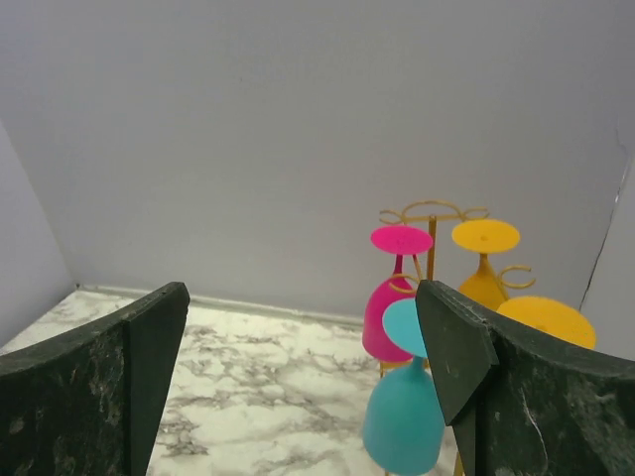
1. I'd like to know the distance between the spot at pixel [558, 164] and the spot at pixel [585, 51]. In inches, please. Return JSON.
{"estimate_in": 6.5}
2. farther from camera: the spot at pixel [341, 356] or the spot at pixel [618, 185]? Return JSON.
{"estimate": "spot at pixel [341, 356]"}
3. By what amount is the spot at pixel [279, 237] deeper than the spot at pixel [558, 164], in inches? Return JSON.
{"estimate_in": 7.7}
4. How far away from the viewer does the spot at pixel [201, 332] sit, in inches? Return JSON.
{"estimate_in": 33.0}
